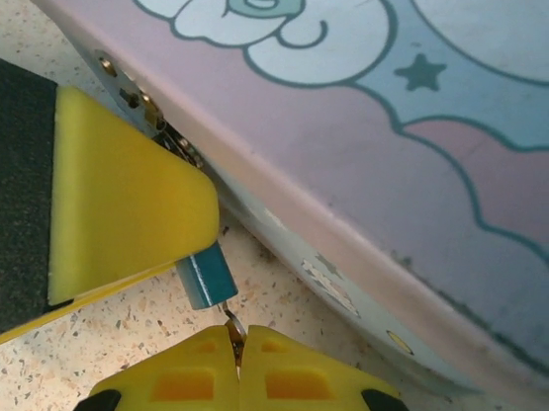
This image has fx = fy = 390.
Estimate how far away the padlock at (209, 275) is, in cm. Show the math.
Actual size ~ 1.1 cm
Edge pixels: (184, 286), (228, 268)
Size in the image = sqrt((228 - 184)**2 + (286 - 268)**2) = 48 px
Distance from the camera = focal length * actual size / size in the image = 390 * 1.1 / 48 = 8.9 cm
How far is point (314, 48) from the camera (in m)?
0.060
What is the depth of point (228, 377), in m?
0.067
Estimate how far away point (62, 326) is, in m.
0.151
